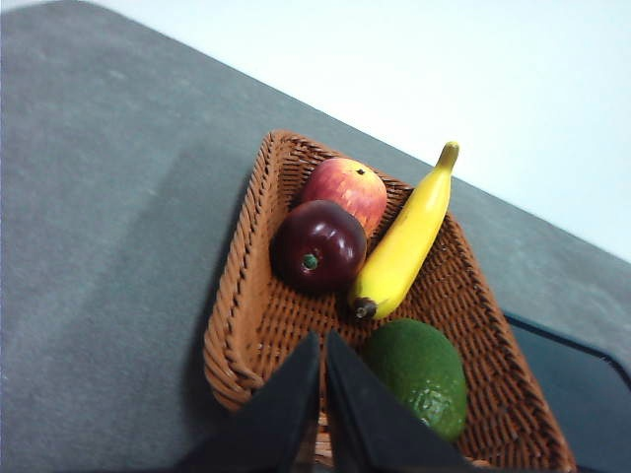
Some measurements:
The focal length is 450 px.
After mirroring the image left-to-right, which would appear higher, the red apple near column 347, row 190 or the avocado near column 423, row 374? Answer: the red apple
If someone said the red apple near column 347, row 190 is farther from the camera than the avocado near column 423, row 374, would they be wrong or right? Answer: right
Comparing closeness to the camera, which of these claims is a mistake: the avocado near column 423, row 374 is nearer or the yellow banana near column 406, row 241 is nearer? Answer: the yellow banana is nearer
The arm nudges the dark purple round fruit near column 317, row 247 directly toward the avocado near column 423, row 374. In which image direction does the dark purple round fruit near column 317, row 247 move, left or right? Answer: right
